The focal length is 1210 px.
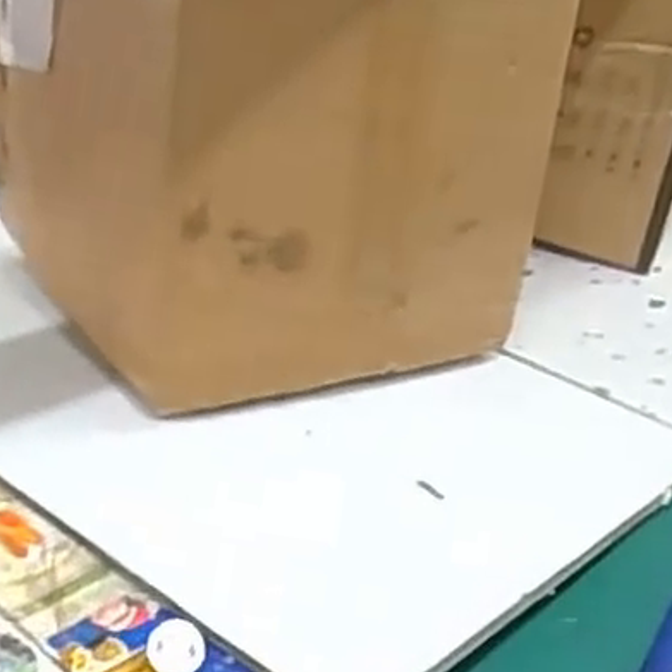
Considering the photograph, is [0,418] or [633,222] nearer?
[0,418]

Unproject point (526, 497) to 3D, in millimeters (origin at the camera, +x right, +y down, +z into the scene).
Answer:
(107, 91, 693)

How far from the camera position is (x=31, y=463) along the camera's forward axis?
663 millimetres

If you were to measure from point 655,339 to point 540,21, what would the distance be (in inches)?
10.64

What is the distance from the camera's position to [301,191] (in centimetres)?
68.8

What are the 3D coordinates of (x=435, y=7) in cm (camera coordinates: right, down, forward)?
(5.6, -18.5, 69.3)

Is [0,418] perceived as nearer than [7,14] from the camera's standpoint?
Yes

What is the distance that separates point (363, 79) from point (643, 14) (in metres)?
0.314

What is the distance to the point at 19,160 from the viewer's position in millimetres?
802

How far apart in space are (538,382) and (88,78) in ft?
1.156

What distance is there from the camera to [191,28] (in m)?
0.617

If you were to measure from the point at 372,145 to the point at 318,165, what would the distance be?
3.6 centimetres

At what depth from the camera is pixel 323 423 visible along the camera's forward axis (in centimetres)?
74.0

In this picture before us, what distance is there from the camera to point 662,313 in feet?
3.074

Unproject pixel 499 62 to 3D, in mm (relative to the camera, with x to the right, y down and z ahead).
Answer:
(97, -164, 737)

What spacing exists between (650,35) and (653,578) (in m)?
0.433

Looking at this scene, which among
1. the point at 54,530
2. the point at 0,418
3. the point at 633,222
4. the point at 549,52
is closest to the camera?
the point at 54,530

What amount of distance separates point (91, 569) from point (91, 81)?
11.22 inches

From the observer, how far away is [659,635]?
62.0 centimetres

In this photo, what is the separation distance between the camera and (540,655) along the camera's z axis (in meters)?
0.600

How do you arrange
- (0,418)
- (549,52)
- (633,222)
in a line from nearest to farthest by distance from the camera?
1. (0,418)
2. (549,52)
3. (633,222)

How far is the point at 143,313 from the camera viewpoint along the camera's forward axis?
2.359 feet

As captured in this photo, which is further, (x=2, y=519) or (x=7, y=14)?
(x=7, y=14)
